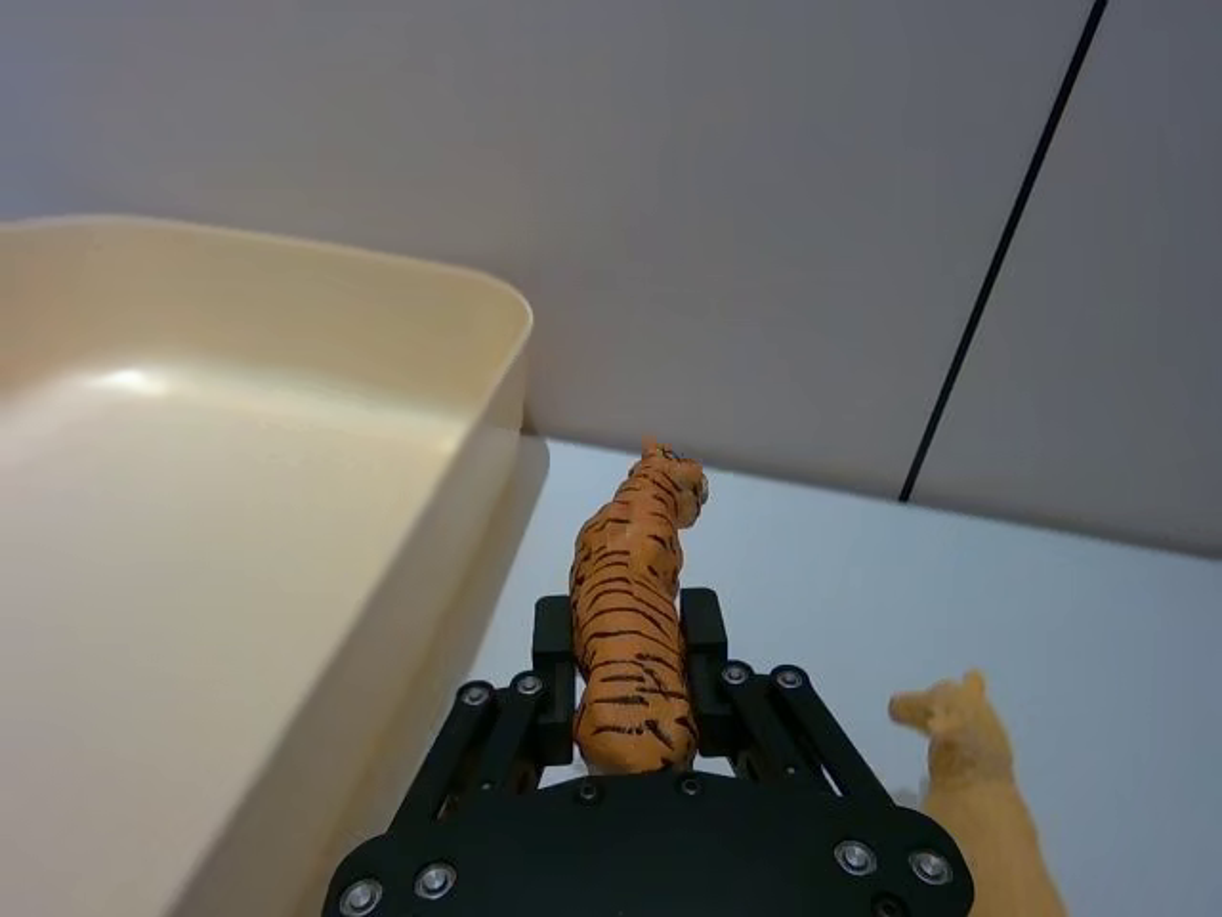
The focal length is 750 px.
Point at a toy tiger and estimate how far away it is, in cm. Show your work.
Location: (631, 574)
Endpoints: (572, 606), (679, 610)
Size in pixels = √((679 − 572)² + (610 − 606)²) = 107 px
Real size ≈ 2.3 cm
Depth = focal length × real size / size in pixels = 750 × 2.3 / 107 = 16.1 cm
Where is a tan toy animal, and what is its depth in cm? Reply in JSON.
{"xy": [974, 782], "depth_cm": 18.2}
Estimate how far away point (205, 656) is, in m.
0.26
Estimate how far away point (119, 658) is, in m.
0.26
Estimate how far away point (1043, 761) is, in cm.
26.0
